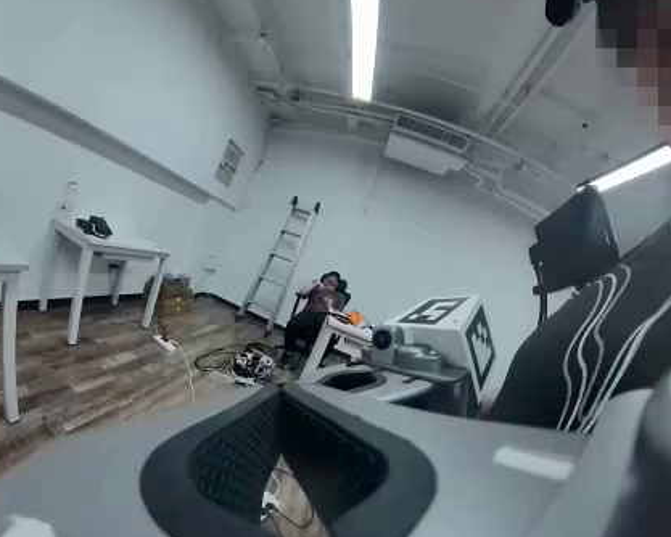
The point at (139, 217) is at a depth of 185 centimetres.
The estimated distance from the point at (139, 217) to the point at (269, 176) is 218 centimetres.
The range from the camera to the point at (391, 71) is 225 centimetres.
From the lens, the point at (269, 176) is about 360 centimetres away.
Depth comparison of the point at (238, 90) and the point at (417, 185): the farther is the point at (417, 185).
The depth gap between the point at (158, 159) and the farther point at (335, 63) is 54 centimetres.
